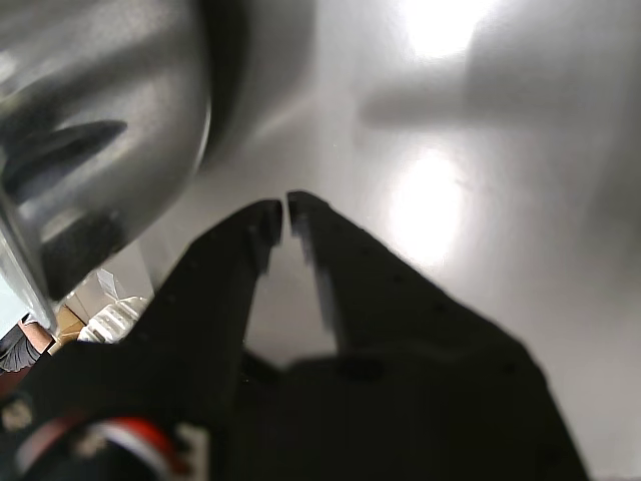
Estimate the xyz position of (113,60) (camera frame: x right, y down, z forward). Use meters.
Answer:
(-0.054, -0.051, 0.100)

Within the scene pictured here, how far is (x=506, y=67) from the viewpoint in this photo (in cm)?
9.7

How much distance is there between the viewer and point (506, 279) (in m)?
0.139

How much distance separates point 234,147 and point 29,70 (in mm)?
107

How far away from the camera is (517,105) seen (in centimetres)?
10.2

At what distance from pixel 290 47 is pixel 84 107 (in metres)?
0.070

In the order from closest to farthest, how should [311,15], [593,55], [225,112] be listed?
[593,55] → [311,15] → [225,112]

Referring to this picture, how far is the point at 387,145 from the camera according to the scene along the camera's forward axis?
0.136m

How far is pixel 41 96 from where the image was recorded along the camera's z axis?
8.4 cm

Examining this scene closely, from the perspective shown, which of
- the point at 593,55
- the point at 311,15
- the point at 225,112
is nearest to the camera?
the point at 593,55

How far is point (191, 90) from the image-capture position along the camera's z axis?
0.134 meters

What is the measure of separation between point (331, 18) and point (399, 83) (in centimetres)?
2.9

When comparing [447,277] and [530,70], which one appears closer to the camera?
[530,70]

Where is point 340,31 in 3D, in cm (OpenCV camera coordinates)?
(0.9, -6.4, 11.8)

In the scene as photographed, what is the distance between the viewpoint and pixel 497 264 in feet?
0.453

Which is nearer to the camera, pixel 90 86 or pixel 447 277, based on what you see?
pixel 90 86

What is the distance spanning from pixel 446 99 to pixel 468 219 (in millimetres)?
42

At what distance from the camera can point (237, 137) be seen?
173 millimetres

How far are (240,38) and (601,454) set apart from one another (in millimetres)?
262

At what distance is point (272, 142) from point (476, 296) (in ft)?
0.319

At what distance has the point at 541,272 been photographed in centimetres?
12.9

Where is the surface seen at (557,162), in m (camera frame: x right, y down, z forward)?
(0.071, -0.023, 0.105)
